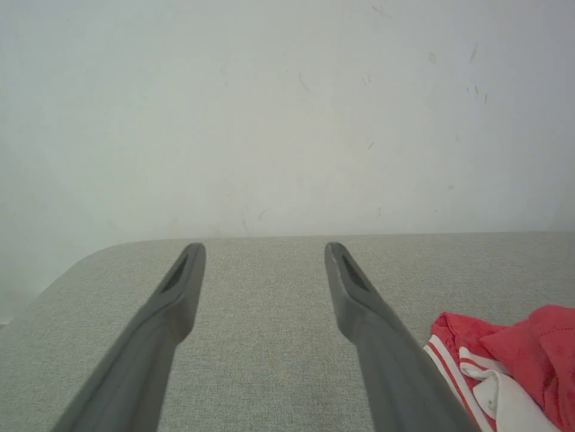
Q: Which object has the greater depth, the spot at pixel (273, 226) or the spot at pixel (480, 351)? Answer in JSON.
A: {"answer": "spot at pixel (273, 226)"}
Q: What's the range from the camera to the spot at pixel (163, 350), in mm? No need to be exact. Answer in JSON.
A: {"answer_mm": 69}
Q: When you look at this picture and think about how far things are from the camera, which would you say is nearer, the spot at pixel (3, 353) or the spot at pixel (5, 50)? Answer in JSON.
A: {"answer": "spot at pixel (3, 353)"}
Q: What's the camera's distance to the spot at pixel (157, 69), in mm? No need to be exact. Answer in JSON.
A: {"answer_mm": 450}
